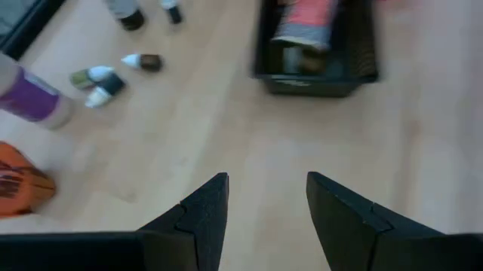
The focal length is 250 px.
Looking at the image, is the bottle at x=31, y=98 situated on the gripper's left or right? Format: JSON
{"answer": "left"}
Looking at the image, is the white cap at x=98, y=72 situated on the gripper's left or right? Format: JSON
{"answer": "left"}
In the wrist camera, up or down from the end effector centerline, how far is the white cap at x=98, y=72? Measure in mm. Format: JSON Use signs: + is up.
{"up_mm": 30}
